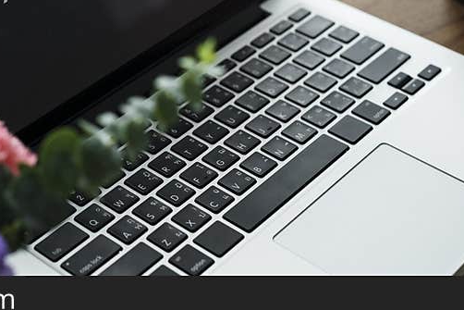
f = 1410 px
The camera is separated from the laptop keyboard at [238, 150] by 0.806 m.
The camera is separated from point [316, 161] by 0.800 m.
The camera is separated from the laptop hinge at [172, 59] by 0.876 m.
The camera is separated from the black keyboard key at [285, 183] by 0.785 m.
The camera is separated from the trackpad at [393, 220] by 0.761 m.
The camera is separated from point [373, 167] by 0.797 m.
